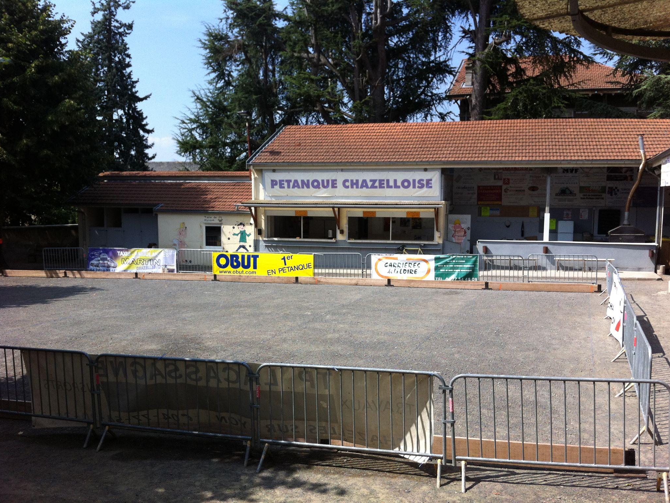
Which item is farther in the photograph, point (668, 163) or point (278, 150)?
point (278, 150)

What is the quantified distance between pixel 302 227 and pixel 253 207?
2.41 m

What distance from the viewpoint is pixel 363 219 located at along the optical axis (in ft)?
88.1

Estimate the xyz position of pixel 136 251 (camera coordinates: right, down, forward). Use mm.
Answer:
(-8009, 12, 23029)

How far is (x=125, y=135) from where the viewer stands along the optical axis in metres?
49.2

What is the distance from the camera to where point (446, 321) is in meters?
13.6

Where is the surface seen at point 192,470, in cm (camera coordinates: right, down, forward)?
(-154, 235, 612)

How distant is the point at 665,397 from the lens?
8.08 meters

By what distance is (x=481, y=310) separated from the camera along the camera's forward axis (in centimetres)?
1500

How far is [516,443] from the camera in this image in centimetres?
620

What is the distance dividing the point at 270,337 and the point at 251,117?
101 ft

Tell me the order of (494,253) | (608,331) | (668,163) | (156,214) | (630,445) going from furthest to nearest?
1. (156,214)
2. (494,253)
3. (668,163)
4. (608,331)
5. (630,445)

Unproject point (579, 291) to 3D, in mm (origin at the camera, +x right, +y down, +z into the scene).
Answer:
(7706, 1254, 17987)

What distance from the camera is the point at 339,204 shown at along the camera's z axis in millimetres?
24469

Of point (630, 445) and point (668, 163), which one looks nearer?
point (630, 445)

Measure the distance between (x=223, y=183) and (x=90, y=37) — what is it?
3015 cm

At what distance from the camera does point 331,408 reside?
6.44 m

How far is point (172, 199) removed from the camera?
89.5 ft

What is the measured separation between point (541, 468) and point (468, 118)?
34.4 meters

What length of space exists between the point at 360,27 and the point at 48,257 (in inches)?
981

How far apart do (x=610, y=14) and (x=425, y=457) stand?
448 centimetres

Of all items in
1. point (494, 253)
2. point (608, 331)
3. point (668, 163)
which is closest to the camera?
point (608, 331)

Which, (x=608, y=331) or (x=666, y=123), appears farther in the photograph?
(x=666, y=123)
